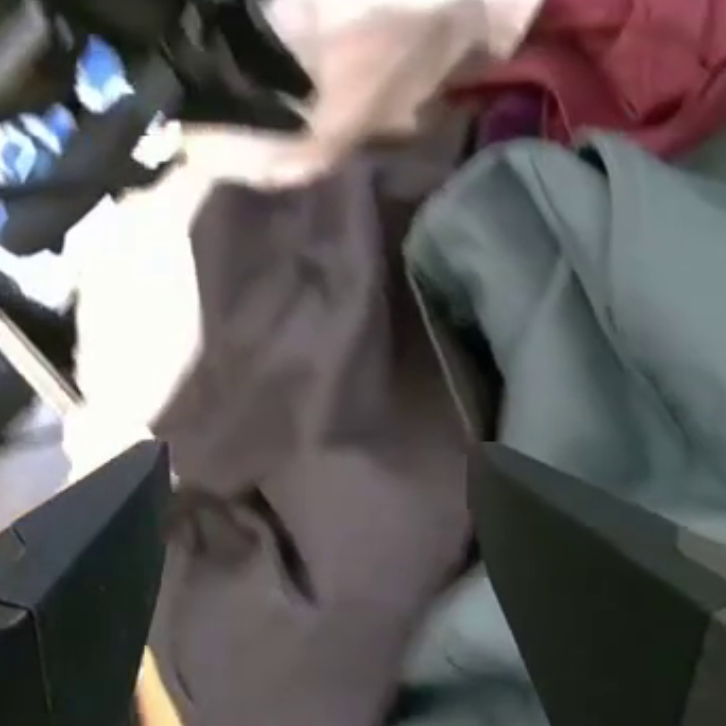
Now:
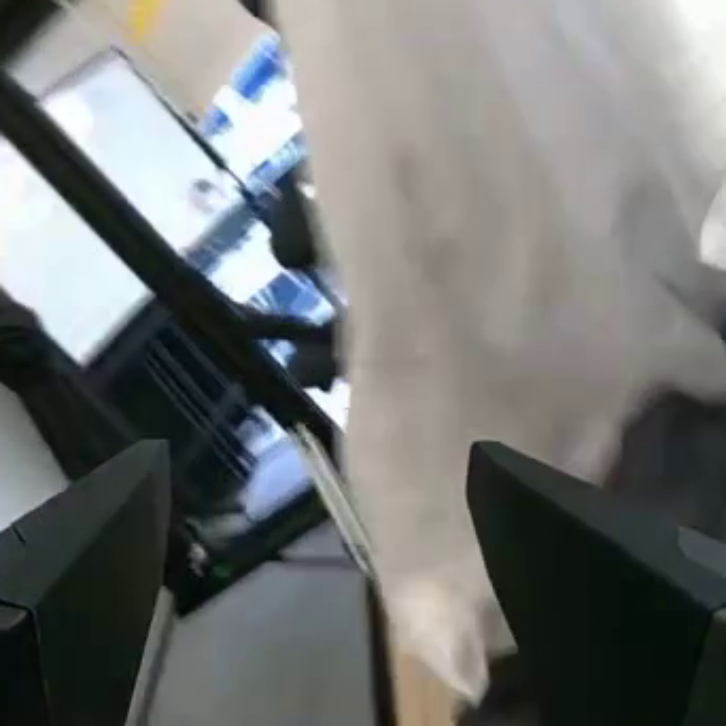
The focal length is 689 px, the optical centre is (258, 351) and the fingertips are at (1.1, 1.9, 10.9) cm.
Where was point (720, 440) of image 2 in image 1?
[292, 226]
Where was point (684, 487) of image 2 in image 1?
[263, 282]
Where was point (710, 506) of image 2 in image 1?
[285, 296]
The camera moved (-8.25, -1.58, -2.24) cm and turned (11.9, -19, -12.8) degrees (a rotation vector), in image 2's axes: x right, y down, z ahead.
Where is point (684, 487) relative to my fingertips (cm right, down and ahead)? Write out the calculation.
Match in image 1: (263, 282)
Lens distortion: small
With the camera's turn undone = (263, 282) rotated by (-11.9, 19, 12.8) degrees = (500, 456)
Disparity in x = 500 - 684 = -184 px
Pixels from centre = 500 - 258 = 242 px
Depth = (focal length × move right - pixels from centre × move ahead) / disparity = (689 × (-8.25) - 242 × (-2.24)) / (-184) = (-5684.25 - (-542.08)) / (-184) = -5142.17 / (-184) = 27.9 cm
Right of the camera = (x - centre x) × depth / focal length = (684 - 258) × 27.9 / 689 = 17.3 cm
Down from the camera = (y - centre y) × depth / focal length = (487 - 351) × 27.9 / 689 = 5.5 cm
Offset = (right, down, depth) - fingertips = (17.3, 5.5, 27.9) - (1.1, 1.9, 10.9) = (16.2, 3.6, 17.0) cm
Between the fingers? no
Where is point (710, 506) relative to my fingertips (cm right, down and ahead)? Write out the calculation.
Match in image 1: (285, 296)
Lens distortion: small
With the camera's turn undone = (285, 296) rotated by (-11.9, 19, 12.8) degrees = (522, 476)
Disparity in x = 522 - 710 = -188 px
Pixels from centre = 522 - 258 = 264 px
Depth = (focal length × move right - pixels from centre × move ahead) / disparity = (689 × (-8.25) - 264 × (-2.24)) / (-188) = (-5684.25 - (-591.36)) / (-188) = -5092.89 / (-188) = 27.1 cm
Right of the camera = (x - centre x) × depth / focal length = (710 - 258) × 27.1 / 689 = 17.8 cm
Down from the camera = (y - centre y) × depth / focal length = (506 - 351) × 27.1 / 689 = 6.1 cm
Offset = (right, down, depth) - fingertips = (17.8, 6.1, 27.1) - (1.1, 1.9, 10.9) = (16.7, 4.2, 16.2) cm
Between the fingers? no
